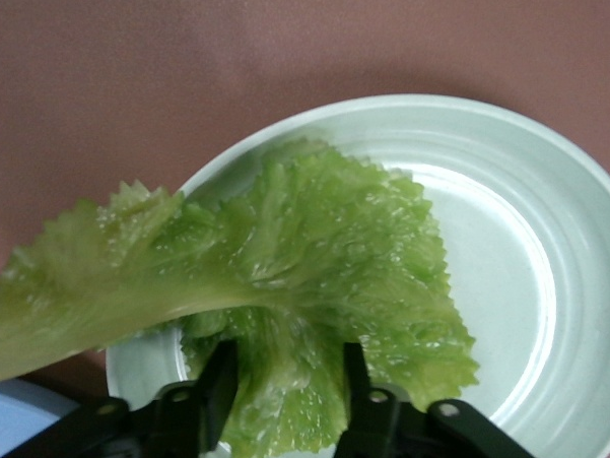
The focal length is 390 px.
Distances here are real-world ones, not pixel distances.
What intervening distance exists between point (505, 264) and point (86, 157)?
16.1 centimetres

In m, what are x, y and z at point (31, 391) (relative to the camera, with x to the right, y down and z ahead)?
(-0.103, 0.061, 0.150)

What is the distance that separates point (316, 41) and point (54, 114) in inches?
3.68

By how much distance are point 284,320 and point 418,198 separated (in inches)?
2.39

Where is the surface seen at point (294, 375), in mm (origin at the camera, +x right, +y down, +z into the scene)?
(-3, 48, 129)

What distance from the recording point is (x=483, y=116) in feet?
0.375

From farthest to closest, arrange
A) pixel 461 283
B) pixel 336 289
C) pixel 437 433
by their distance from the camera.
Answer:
pixel 461 283
pixel 336 289
pixel 437 433

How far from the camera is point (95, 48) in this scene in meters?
0.131

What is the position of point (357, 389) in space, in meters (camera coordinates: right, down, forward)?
(0.016, 0.050, 0.121)

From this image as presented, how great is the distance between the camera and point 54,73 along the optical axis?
13.3cm

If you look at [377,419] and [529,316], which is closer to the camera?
[377,419]

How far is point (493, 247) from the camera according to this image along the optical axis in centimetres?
14.8

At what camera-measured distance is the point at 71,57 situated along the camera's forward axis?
13.2cm

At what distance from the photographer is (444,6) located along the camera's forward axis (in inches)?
5.17

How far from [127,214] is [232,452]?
0.303 feet

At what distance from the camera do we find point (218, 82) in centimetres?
13.6

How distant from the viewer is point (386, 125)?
0.122 metres

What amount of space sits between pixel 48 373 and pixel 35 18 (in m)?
0.135

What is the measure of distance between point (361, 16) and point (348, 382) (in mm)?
122

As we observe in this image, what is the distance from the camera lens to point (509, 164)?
0.423ft

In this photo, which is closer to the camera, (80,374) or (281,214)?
(281,214)

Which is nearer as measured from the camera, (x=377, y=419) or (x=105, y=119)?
(x=377, y=419)

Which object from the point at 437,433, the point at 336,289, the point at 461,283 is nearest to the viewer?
the point at 437,433
